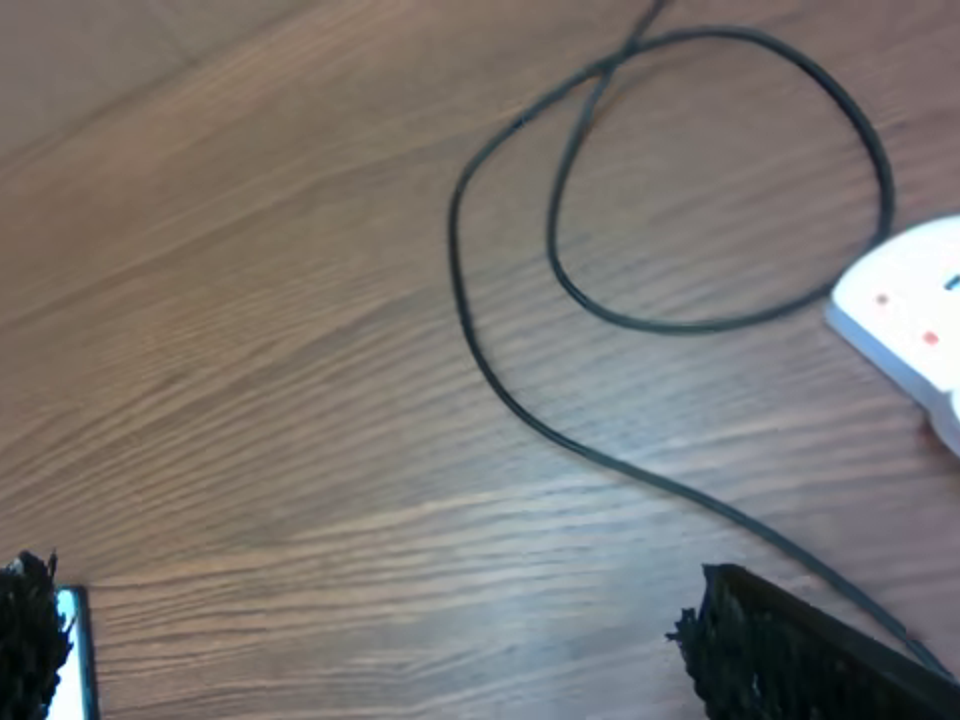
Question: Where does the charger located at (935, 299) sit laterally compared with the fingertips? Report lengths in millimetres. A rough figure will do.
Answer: It's 220 mm to the right.

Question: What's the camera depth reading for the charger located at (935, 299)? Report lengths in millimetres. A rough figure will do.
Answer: 260 mm, roughly.

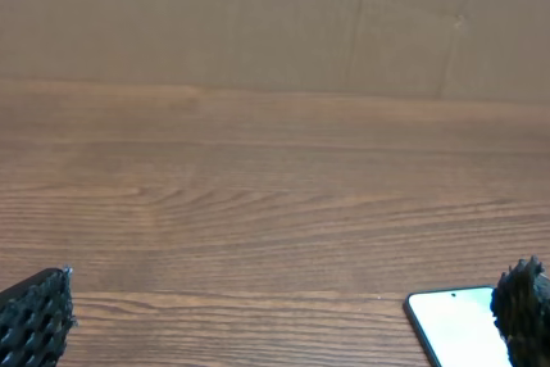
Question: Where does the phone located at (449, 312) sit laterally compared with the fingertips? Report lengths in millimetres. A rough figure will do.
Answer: It's 124 mm to the right.

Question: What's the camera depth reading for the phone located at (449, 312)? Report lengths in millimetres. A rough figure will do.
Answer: 289 mm, roughly.

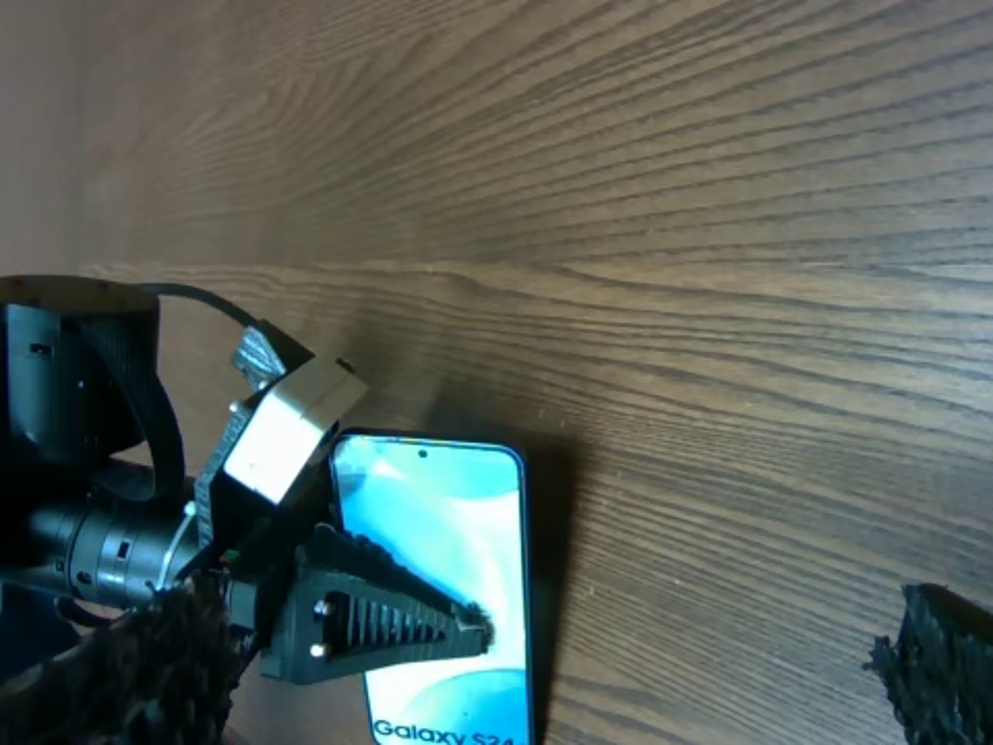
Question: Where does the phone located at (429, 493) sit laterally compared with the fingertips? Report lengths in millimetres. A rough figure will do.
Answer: It's 57 mm to the left.

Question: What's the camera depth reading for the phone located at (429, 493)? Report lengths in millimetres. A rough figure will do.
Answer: 255 mm, roughly.

